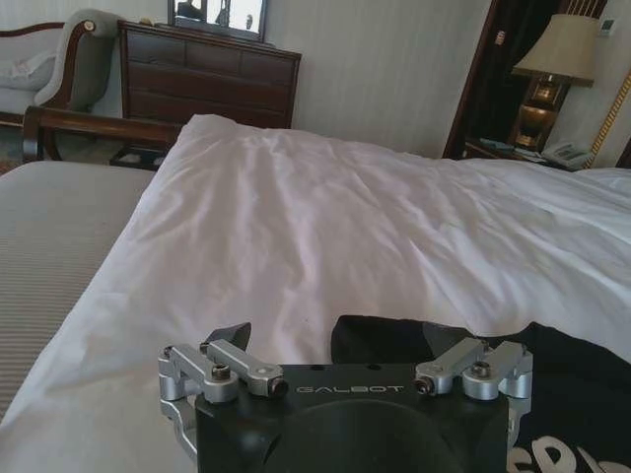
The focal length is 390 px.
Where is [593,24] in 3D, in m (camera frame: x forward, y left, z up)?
(1.964, -1.413, 1.112)

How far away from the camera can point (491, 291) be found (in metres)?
0.594

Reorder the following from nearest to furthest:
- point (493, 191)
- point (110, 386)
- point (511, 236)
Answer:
1. point (110, 386)
2. point (511, 236)
3. point (493, 191)

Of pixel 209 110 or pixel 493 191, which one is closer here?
pixel 493 191

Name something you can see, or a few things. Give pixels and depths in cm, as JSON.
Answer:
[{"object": "black shirt collar", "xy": [394, 340], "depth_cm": 40.4}]

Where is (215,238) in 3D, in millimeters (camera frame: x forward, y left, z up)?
(554, 144, 4)

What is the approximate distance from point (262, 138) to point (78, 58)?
166.8 cm

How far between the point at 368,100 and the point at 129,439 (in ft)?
10.966

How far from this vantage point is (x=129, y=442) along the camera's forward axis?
25.8cm

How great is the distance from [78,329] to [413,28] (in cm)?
341.6

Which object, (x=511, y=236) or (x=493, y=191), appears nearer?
(x=511, y=236)

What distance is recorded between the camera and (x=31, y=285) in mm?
668

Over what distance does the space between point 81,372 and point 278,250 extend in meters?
0.307

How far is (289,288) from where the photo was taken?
0.490 m

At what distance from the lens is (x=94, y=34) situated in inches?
83.79

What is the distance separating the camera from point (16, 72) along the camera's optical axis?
2178mm

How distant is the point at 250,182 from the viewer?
0.814 meters

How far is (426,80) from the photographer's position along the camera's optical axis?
129.75 inches
